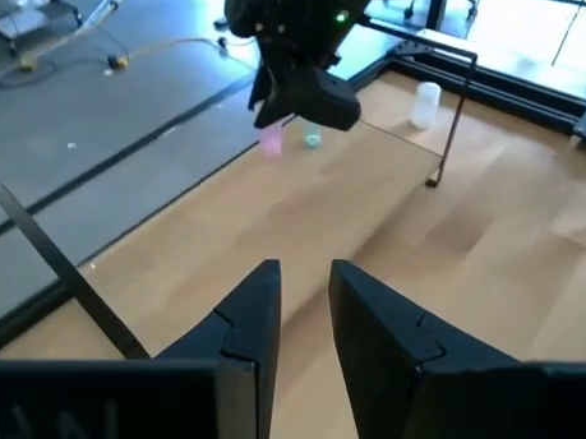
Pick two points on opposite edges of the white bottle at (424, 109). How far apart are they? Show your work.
True span ≈ 6.7 cm
Endpoints: (420, 128), (431, 82)
Span in pixels = √((431 − 420)² + (128 − 82)²) = 47 px
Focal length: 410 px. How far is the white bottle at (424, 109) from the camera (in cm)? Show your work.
Depth = focal length × true span / span in pixels = 410 × 6.7 / 47 = 58.4 cm
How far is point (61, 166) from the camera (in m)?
2.045
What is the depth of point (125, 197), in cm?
184.8
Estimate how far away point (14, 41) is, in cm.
291.7
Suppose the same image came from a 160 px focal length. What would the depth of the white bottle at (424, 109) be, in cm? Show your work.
Depth = focal length × true span / span in pixels = 160 × 6.7 / 47 = 22.8 cm
